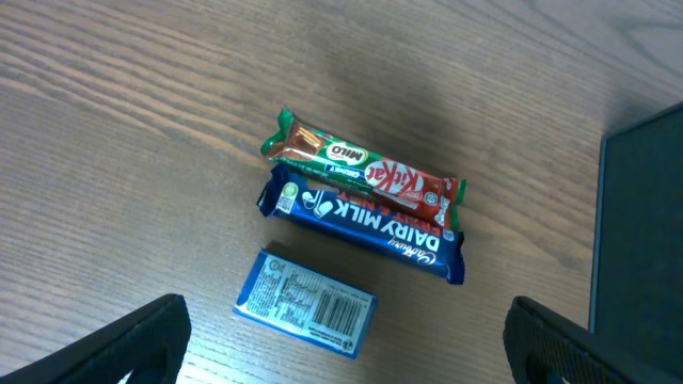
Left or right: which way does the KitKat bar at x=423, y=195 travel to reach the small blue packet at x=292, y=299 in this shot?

Left.

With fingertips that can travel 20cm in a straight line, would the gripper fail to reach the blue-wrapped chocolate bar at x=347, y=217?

No.

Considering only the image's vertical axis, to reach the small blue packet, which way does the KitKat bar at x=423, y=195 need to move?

Down.

